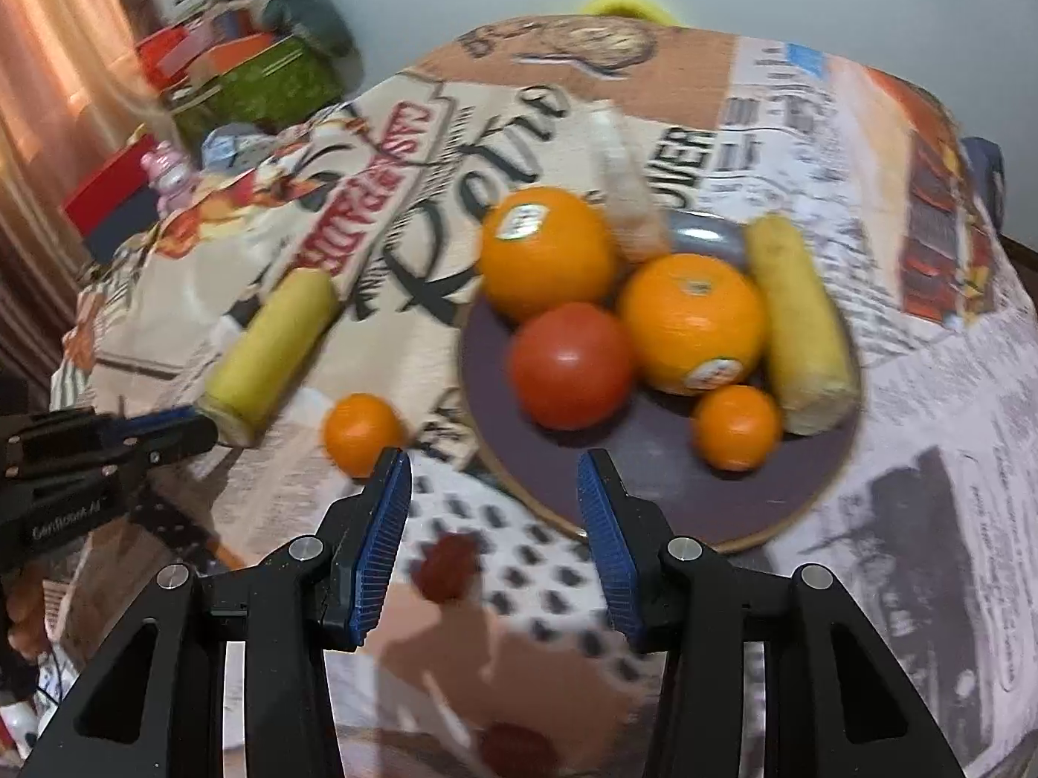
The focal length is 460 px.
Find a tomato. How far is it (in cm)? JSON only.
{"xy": [572, 365], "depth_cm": 16.2}
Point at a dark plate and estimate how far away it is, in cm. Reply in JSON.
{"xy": [733, 513], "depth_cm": 14.6}
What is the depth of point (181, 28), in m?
1.084
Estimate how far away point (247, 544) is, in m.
0.178
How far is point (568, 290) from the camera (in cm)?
19.0
